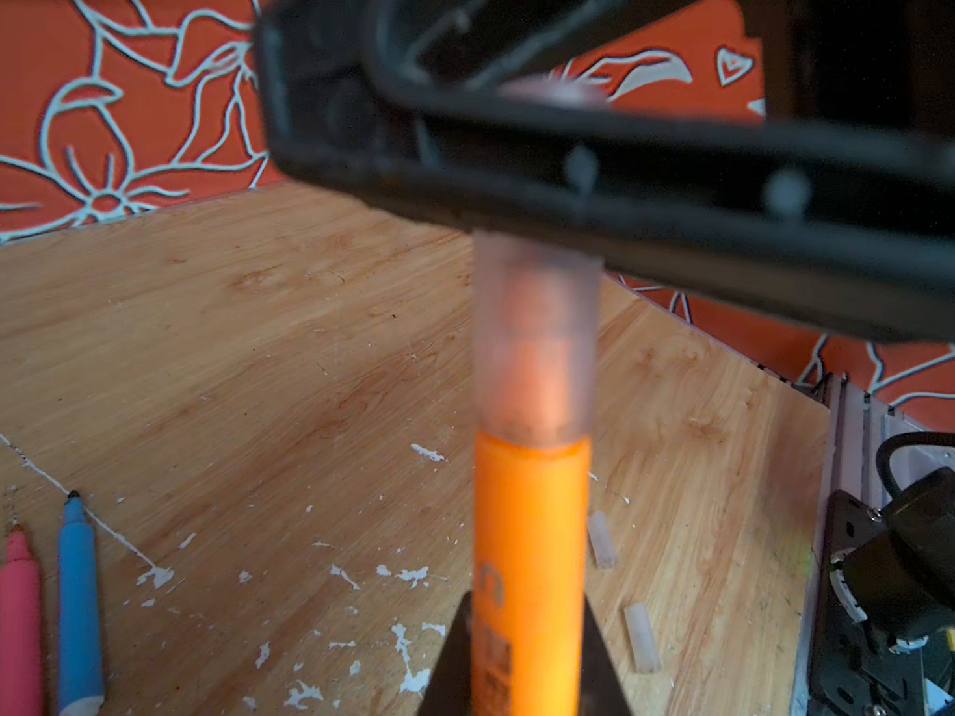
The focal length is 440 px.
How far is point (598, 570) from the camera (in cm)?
31.9
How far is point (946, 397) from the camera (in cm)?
53.4
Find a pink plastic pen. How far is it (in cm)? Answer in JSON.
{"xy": [19, 650], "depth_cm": 21.2}
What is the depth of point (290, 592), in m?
0.263
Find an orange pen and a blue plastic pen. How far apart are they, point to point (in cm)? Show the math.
Orange pen: at (526, 552), depth ≈ 5.1 cm
Blue plastic pen: at (80, 679), depth ≈ 20.8 cm
Gap across the image ≈ 24.0 cm
Depth gap = 20.8 - 5.1 = 15.7 cm
Distance = √(gap across the image² + depth gap²) = √(24.0² + 15.7²) = 28.7 cm
